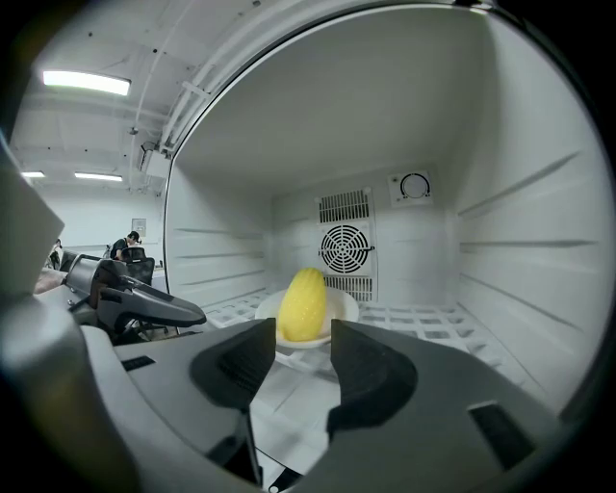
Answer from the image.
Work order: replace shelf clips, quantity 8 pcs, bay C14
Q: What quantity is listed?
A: 8 pcs
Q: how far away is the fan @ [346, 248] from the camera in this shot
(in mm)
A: Its depth is about 232 mm.
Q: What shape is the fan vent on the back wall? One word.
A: Round
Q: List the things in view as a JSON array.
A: ["gripper", "yellow object", "white dish", "wire shelf", "fan vent", "dial", "ceiling lights", "person", "chair"]
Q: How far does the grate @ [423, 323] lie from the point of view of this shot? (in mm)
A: The camera is 127 mm from the grate @ [423, 323].
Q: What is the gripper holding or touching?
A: Nothing clearly; a yellow object on a white dish is just beyond its jaws
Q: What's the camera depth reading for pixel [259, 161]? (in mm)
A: Around 194 mm.
